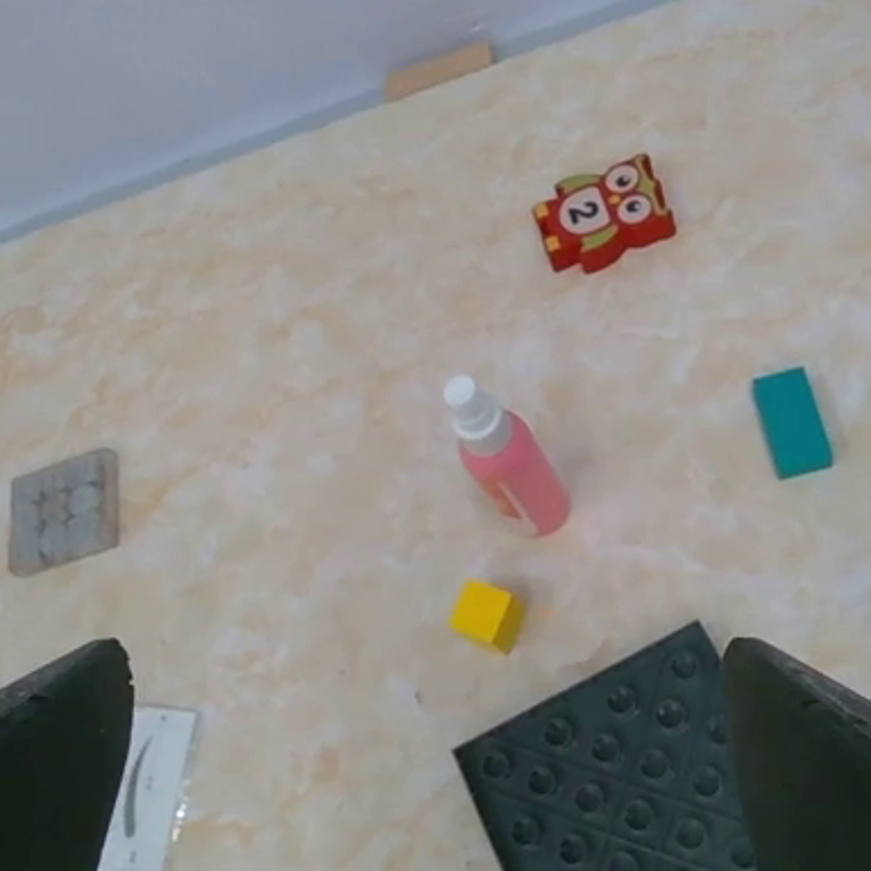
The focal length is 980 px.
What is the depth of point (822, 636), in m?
0.431
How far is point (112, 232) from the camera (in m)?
0.690
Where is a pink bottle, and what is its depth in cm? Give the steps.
Location: (509, 468)
Endpoints: (473, 478), (531, 434)
Size in the image = √((531 - 473)² + (478 - 434)²) = 73 px
Physical size ≈ 3.1 cm
Depth = focal length · physical size / size in the image = 980 · 3.1 / 73 = 41.6 cm
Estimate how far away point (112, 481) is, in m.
0.600
